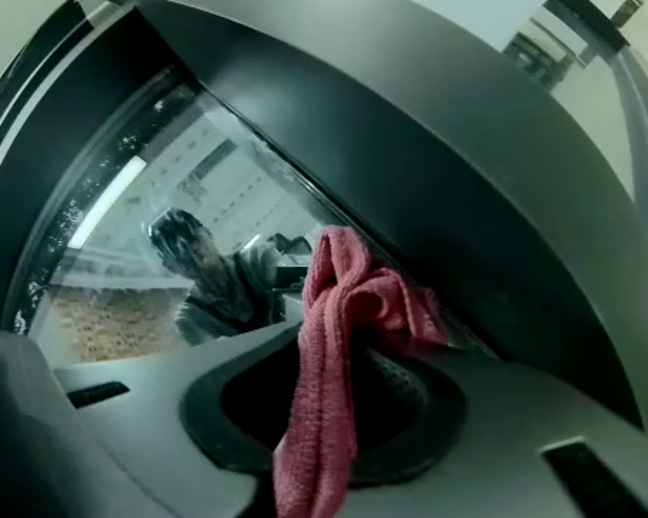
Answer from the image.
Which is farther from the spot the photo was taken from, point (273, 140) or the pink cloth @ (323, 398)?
point (273, 140)
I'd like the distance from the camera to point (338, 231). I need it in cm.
around 10.9 cm
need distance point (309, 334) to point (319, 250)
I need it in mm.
around 41 mm
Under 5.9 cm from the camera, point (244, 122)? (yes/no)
no
